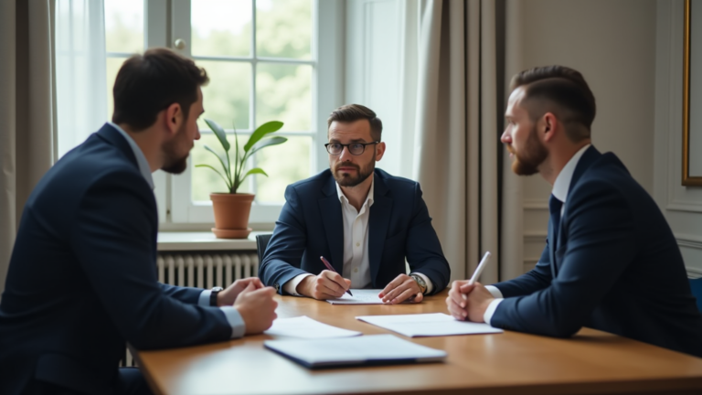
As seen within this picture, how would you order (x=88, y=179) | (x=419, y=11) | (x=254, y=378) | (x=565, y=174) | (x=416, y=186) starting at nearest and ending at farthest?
(x=254, y=378)
(x=88, y=179)
(x=565, y=174)
(x=416, y=186)
(x=419, y=11)

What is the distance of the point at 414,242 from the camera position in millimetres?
2693

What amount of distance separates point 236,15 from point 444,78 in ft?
3.82

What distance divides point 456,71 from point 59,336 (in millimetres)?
2338

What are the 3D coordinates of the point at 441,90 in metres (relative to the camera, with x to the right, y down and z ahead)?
(0.44, -0.52, 3.42)

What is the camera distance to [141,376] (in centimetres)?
189

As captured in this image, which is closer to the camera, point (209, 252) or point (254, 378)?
point (254, 378)

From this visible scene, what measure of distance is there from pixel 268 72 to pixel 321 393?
2854 mm

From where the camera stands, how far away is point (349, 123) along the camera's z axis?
110 inches

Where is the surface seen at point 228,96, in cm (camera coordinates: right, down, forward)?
(-65, -54, 373)

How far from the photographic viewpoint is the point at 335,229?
267 centimetres

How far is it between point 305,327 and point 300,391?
56cm

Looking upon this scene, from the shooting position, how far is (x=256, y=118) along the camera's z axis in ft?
12.4

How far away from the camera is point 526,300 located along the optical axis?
5.61 ft

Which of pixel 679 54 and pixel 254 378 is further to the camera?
pixel 679 54

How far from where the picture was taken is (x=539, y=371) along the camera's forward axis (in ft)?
4.29

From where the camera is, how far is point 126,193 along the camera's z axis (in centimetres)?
148

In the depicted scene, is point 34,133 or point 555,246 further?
point 34,133

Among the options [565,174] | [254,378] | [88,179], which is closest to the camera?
[254,378]

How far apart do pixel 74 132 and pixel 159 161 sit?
1.57 metres

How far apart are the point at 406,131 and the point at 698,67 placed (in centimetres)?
138

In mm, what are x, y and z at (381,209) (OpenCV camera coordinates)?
(119, 48, 2730)

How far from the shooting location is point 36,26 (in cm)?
285
